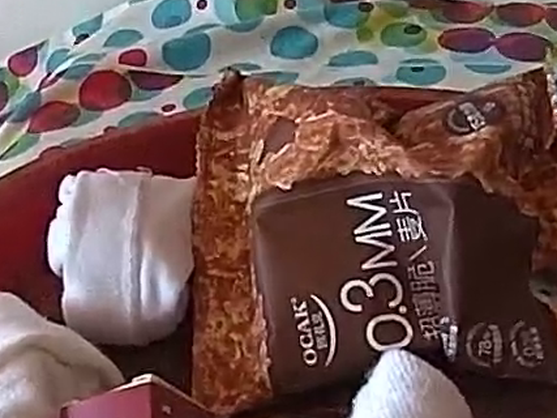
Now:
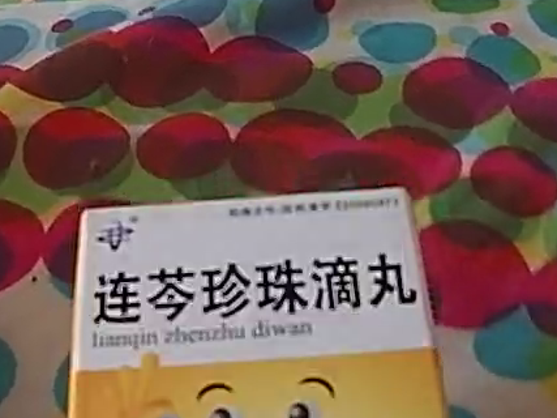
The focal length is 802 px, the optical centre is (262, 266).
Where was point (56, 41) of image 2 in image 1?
out of view
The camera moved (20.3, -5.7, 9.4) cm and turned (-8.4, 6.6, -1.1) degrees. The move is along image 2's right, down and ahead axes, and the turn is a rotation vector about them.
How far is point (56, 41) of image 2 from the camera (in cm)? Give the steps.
Same point in image 1: out of view, so can't triangulate
Depth by eye ≈ 25.4 cm
